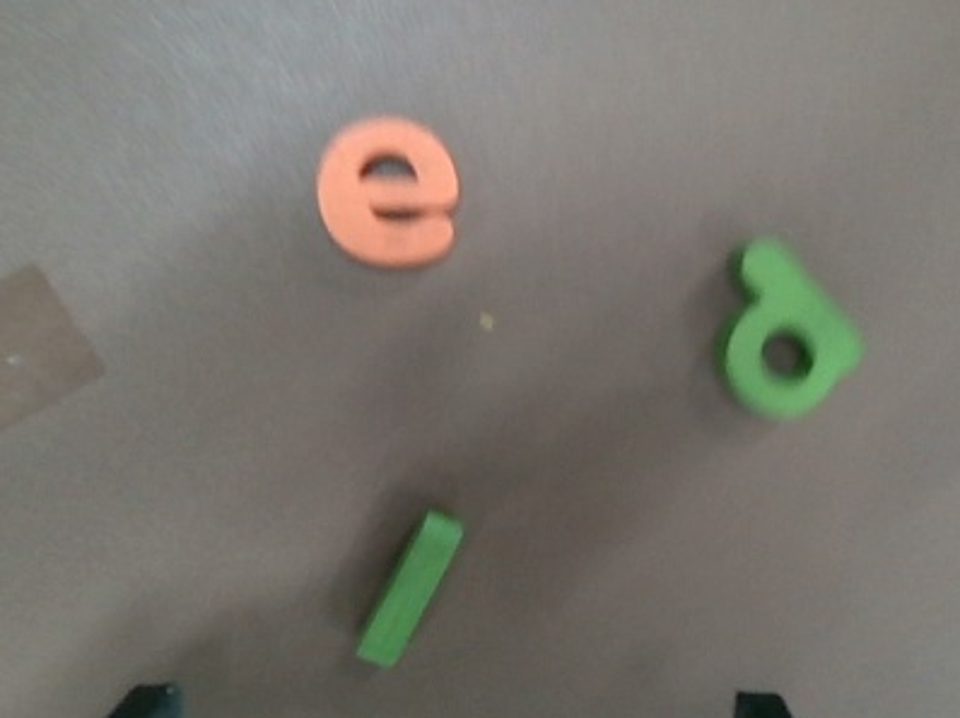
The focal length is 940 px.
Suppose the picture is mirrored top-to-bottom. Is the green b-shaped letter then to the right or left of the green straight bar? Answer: right
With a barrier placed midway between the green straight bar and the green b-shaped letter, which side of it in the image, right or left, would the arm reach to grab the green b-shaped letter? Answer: right
